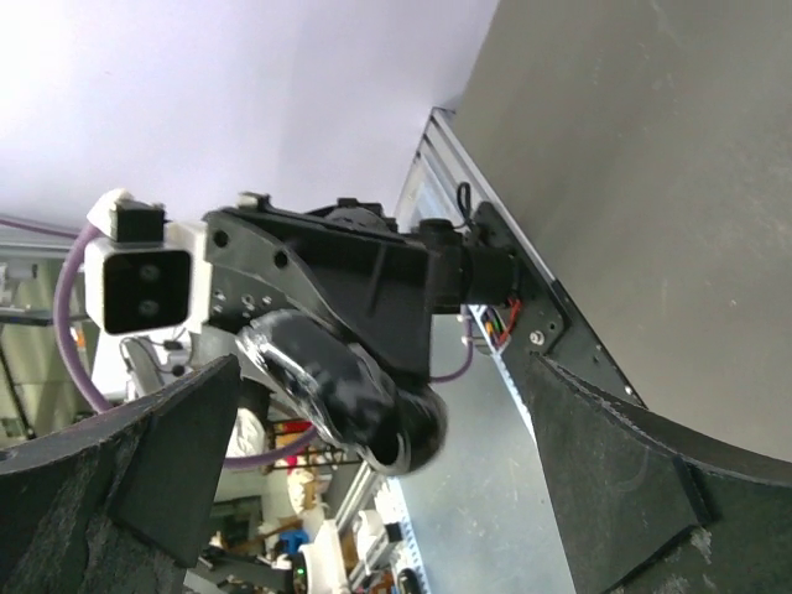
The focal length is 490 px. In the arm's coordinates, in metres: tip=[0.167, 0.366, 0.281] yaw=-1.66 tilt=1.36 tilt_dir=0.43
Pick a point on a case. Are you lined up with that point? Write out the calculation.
Case: pixel (353, 390)
Where the gripper would land if lowered straight down: (383, 366)
Gap right in the image: about 0.015 m (measured in the arm's xy plane; from this camera angle, the point appears left of the landing spot)
Gap up in the image: about -0.006 m
Image right, in the arm's axes = (cos(yaw), sin(yaw)) = (cos(-1.66), sin(-1.66)) = (-0.089, -0.996)
Image up, in the arm's axes = (-sin(yaw), cos(yaw)) = (0.996, -0.089)
Move = gap right * image right + gap up * image up = 0.015 * (-0.089, -0.996) + (-0.006) * (0.996, -0.089) = (-0.007, -0.014) m
Target = tip + move = (0.167, 0.366) + (-0.007, -0.014) = (0.160, 0.352) m
Distance to move = sqrt((-0.007)^2 + (-0.014)^2) = 0.016 m
Lined up (within 0.02 m)? 0.016 < 0.02, so yes
